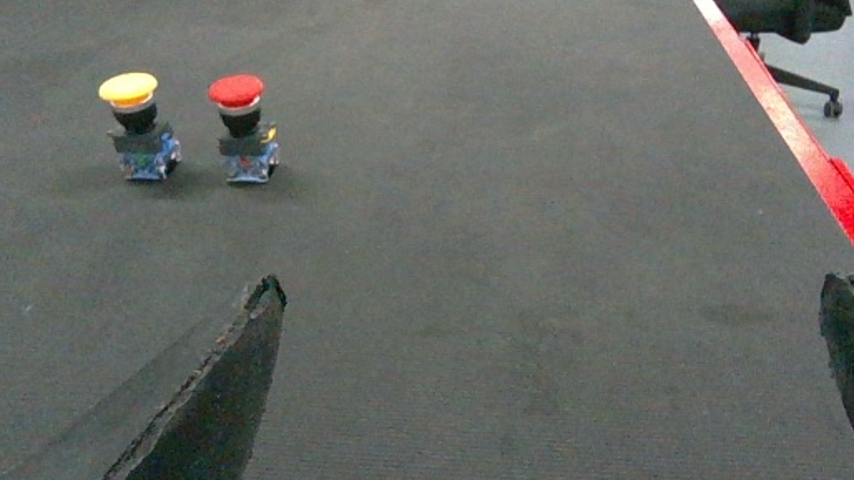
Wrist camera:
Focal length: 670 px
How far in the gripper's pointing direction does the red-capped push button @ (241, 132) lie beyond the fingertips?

0.35 metres

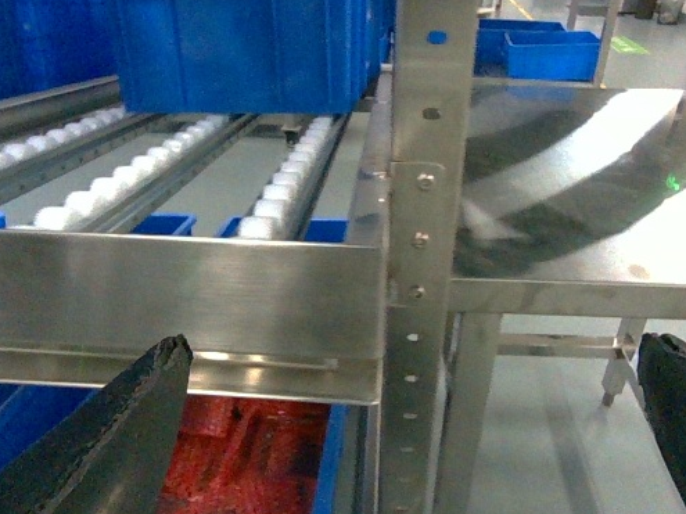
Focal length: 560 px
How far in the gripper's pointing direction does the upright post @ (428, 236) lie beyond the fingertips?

0.28 metres

